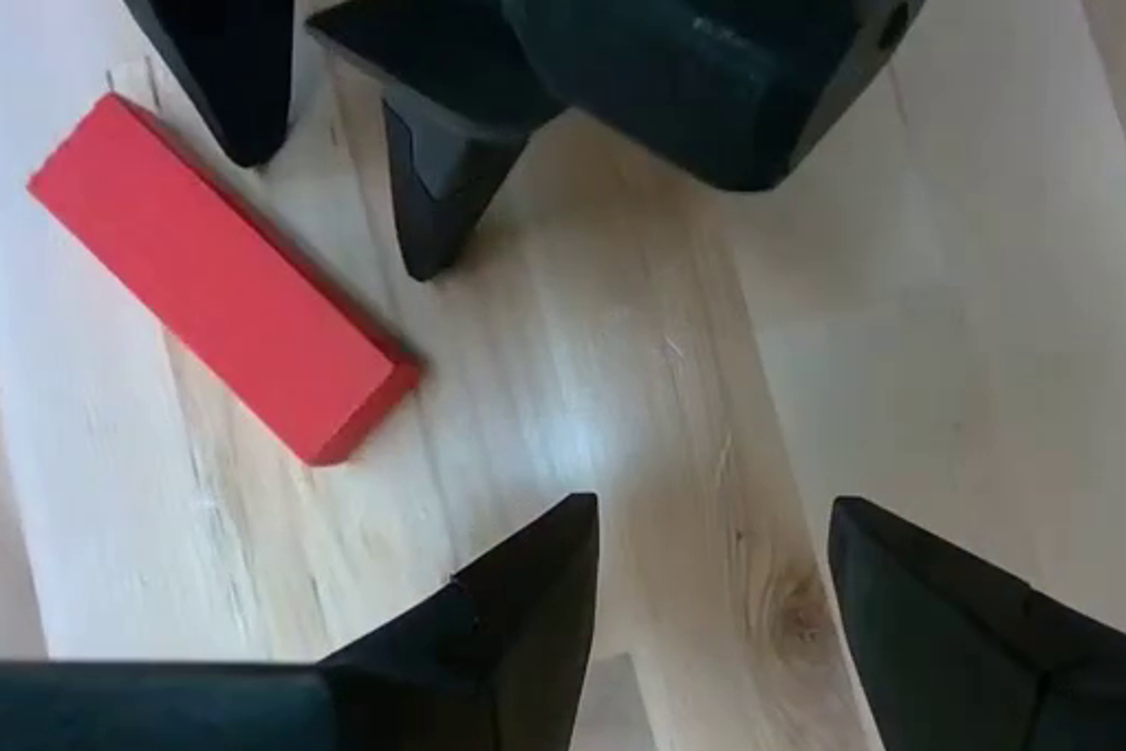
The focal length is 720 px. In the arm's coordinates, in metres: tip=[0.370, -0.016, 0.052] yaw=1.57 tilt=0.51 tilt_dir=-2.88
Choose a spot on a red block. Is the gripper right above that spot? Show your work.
Red block: pixel (302, 355)
Where the gripper would land: (732, 521)
Error right in the image: about -0.087 m
Error up in the image: about 0.034 m
Image right, in the arm's axes = (cos(yaw), sin(yaw)) = (cos(1.57), sin(1.57)) = (0.001, 1.000)
Image up, in the arm's axes = (-sin(yaw), cos(yaw)) = (-1.000, 0.001)
Move = error right * image right + error up * image up = -0.087 * (0.001, 1.000) + 0.034 * (-1.000, 0.001) = (-0.034, -0.087) m
Target = tip + move = (0.370, -0.016) + (-0.034, -0.087) = (0.336, -0.103) m
Distance to move = sqrt((-0.034)^2 + (-0.087)^2) = 0.093 m
Lined up (within 0.02 m)? 0.093 >= 0.02, so no
